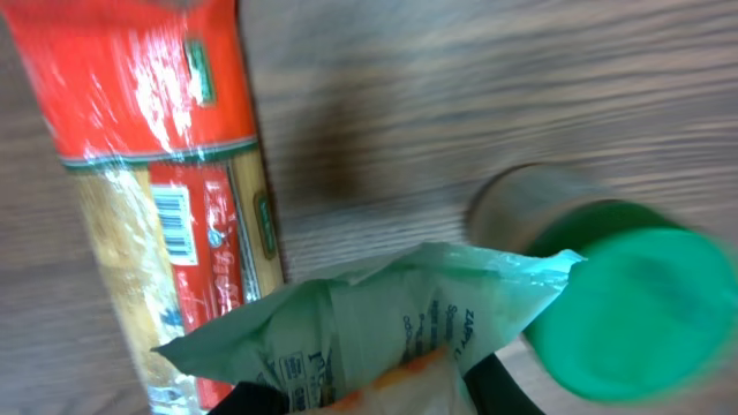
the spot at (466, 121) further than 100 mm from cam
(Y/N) Y.
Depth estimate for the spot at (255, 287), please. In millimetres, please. 177
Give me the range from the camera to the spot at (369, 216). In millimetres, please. 195
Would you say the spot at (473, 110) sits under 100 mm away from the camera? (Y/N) N.
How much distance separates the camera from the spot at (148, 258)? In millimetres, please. 163
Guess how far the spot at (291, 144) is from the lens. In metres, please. 0.182
